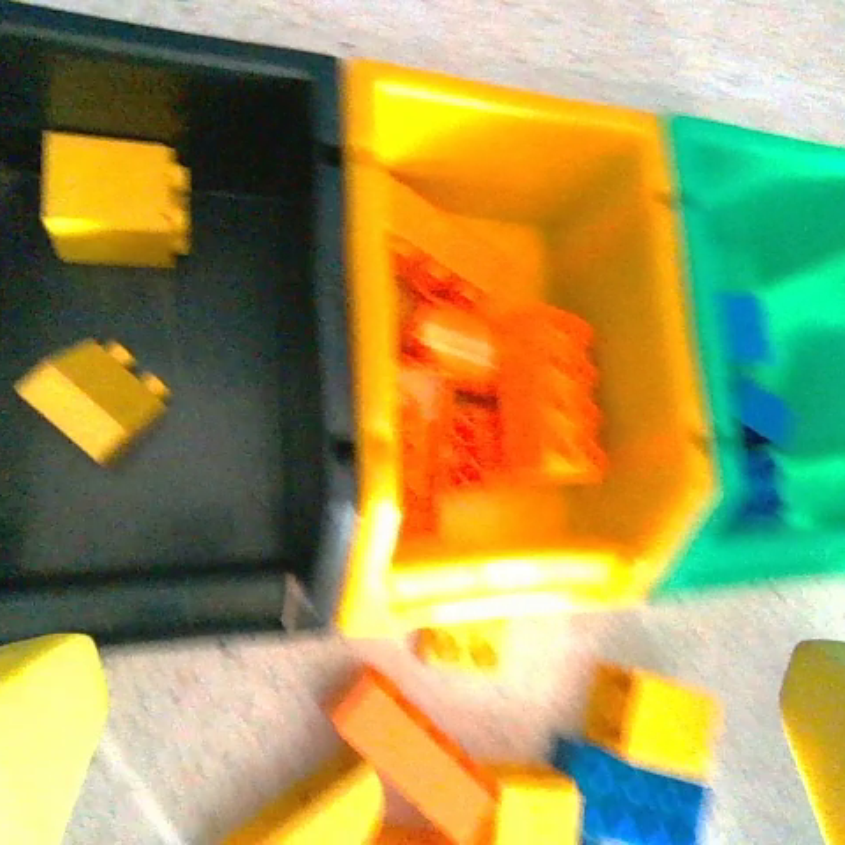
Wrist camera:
Which way the green bin at (826,529) moves to reach the yellow bin at (502,581), left or right in the image: left.
To reach the green bin at (826,529), the black bin at (115,608) would have to move horizontally in the image, toward the right.
the black bin at (115,608) is the destination; in depth from the camera, the green bin at (826,529) goes closer
